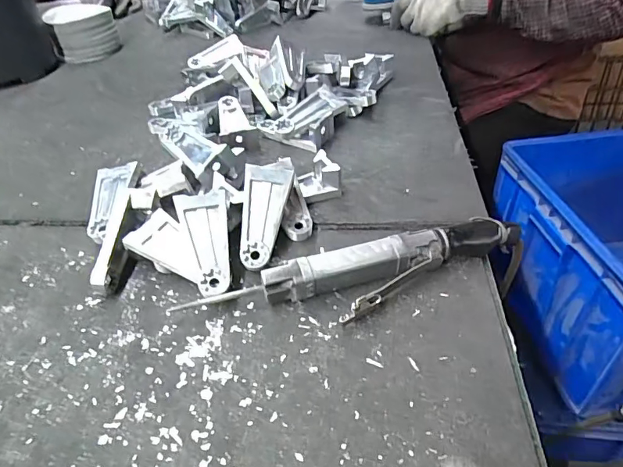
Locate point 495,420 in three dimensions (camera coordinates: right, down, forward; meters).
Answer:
(0.114, 0.116, 0.279)

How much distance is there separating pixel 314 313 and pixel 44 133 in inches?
19.57

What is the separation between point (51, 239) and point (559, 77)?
3.017 ft

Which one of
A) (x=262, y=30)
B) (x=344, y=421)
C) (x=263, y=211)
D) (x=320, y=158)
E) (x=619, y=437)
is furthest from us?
(x=262, y=30)

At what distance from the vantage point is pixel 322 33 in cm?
86.3

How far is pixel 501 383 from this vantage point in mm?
298

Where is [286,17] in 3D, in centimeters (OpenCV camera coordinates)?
(-5.3, -45.6, 95.2)

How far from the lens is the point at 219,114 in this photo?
0.579 meters

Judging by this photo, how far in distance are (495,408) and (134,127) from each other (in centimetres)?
54.9

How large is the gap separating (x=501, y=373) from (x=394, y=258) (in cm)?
11.0

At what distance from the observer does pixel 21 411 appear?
301mm

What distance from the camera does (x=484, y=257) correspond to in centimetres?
38.5

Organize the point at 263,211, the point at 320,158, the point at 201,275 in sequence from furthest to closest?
the point at 320,158
the point at 263,211
the point at 201,275

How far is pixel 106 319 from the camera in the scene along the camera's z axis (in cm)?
35.6

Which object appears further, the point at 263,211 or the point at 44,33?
the point at 44,33

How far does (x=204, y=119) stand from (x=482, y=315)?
40.2 cm

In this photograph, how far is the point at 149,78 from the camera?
747 mm

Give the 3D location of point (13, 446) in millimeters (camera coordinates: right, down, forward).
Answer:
(-187, 134, 283)

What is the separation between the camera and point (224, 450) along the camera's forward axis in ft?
0.900

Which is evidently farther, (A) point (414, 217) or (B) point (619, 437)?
(B) point (619, 437)

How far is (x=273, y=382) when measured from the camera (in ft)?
1.007

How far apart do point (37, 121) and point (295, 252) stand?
1.590 ft

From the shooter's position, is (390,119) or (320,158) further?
(390,119)
